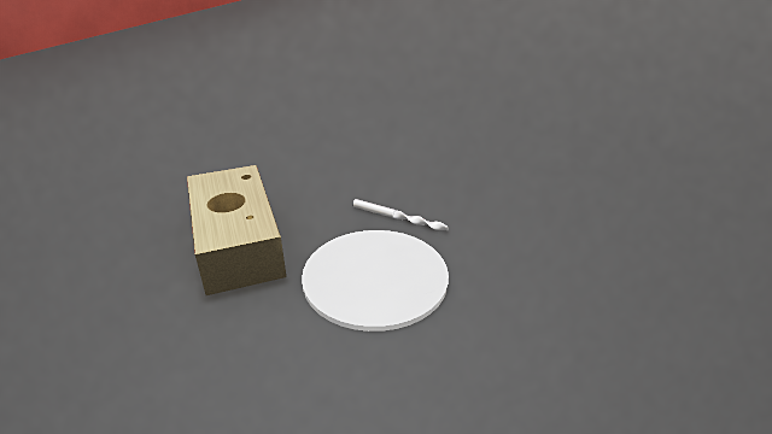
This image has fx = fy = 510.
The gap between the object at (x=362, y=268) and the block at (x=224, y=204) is 1 cm.
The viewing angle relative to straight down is 56°.
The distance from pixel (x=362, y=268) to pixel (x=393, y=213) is 7 cm.
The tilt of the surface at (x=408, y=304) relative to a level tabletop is 0°.
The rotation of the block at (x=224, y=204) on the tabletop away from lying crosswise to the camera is 70°.
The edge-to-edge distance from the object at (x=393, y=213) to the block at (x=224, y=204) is 7 cm.
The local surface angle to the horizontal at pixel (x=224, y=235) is 0°.
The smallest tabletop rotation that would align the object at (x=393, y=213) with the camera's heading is 64°.
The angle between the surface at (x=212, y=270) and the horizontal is 90°.
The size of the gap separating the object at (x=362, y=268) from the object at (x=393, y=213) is 2 cm.
